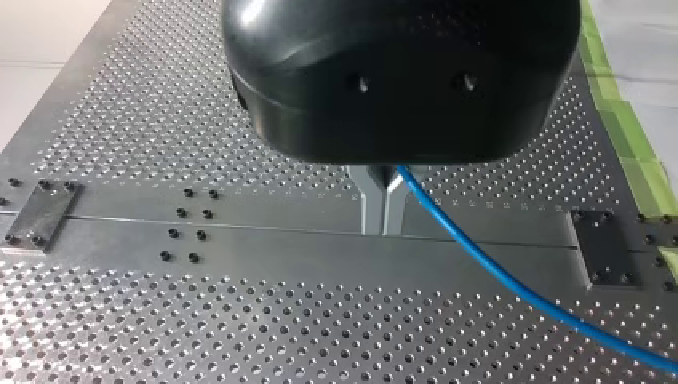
Tell me the distance from the camera to pixel (216, 151).
a) 35.1 in
b) 24.6 in
b)
What's the z-distance of pixel (542, 199) from the camera?
a) 22.9 in
b) 186.0 in
c) 92.5 in
d) 46.0 in
a)
Pixel (422, 314): less than 9 in from camera?
a) No
b) Yes
a)
Quick one: depth of pixel (47, 295)?
a) 12.1 in
b) 19.3 in
b)
Does pixel (554, 172) lie farther from the camera than pixel (632, 364)?
a) No
b) Yes
b)
please estimate depth for pixel (406, 220)
a) 11.0 in
b) 43.7 in
c) 22.0 in
d) 87.0 in
c)
